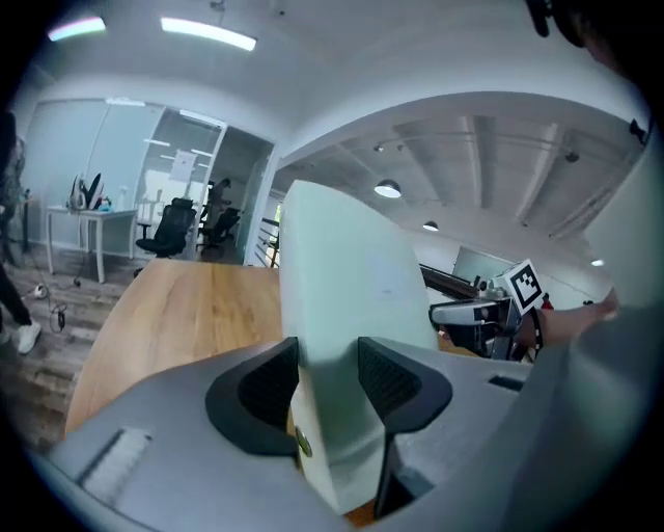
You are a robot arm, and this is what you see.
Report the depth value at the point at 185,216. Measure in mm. 1670 millimetres
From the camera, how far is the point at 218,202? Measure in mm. 3322 millimetres
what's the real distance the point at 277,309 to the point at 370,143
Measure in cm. 412.0 centimetres
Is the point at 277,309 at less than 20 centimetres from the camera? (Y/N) N
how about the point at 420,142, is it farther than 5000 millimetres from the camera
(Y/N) N
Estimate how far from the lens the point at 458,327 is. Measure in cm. 20.9 centimetres
